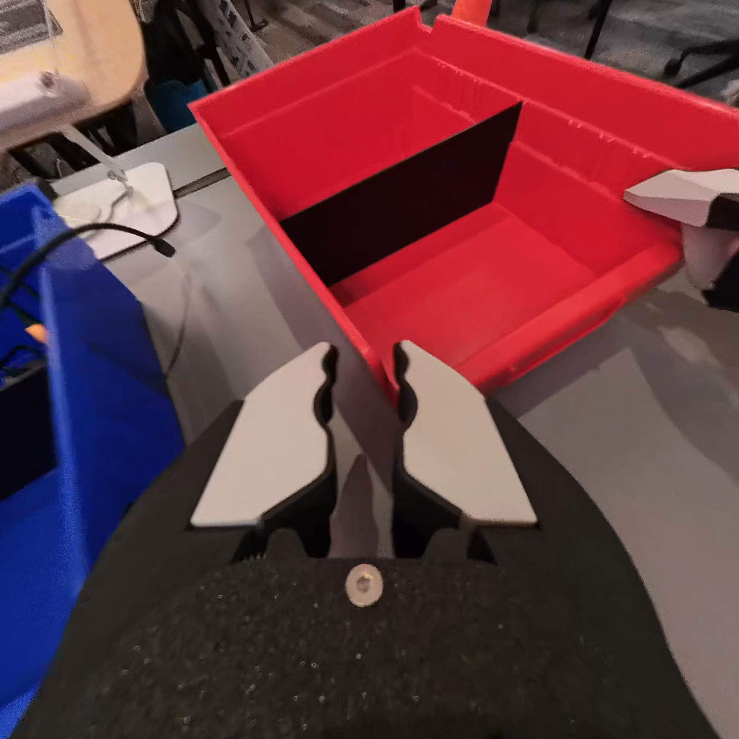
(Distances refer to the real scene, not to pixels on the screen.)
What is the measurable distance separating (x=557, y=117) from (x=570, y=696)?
0.935 ft

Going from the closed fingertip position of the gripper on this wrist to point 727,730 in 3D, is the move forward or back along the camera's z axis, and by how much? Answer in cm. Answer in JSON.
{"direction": "back", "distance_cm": 1.8}

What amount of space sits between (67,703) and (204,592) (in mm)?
19

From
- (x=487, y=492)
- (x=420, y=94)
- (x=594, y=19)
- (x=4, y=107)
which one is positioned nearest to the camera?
(x=487, y=492)

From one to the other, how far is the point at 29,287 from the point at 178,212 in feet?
0.561

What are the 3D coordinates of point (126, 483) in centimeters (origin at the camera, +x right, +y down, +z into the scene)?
(-10.5, 4.9, 13.4)

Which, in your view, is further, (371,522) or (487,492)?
(371,522)

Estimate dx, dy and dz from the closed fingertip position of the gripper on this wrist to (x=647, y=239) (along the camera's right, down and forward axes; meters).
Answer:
(0.174, -0.071, 0.049)

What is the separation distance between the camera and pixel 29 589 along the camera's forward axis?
189 mm

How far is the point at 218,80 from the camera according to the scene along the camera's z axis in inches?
79.17

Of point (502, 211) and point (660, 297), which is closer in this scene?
point (660, 297)

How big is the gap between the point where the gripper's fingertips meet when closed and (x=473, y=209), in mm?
214

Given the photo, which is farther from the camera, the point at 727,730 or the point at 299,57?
the point at 299,57

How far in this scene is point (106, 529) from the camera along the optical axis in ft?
0.363

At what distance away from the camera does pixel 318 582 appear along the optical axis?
0.049 meters

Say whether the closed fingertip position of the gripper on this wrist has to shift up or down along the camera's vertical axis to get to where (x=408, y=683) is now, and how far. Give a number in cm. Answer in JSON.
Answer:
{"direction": "down", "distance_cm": 5.0}

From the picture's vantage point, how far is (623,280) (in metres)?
0.166

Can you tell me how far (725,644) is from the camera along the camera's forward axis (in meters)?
0.136

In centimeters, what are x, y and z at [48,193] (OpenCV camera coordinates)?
(-41.0, -22.6, 39.6)

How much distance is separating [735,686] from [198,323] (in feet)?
1.243

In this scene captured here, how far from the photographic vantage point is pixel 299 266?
148mm

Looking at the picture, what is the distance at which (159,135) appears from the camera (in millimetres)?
1948

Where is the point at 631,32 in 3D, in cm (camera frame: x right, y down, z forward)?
(145.4, -187.6, 172.4)

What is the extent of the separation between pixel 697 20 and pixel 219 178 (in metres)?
2.870

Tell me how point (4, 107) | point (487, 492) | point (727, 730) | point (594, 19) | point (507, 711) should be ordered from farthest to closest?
point (594, 19)
point (4, 107)
point (727, 730)
point (487, 492)
point (507, 711)

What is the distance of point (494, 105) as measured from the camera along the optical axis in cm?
24.1

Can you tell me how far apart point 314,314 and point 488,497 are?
21.7cm
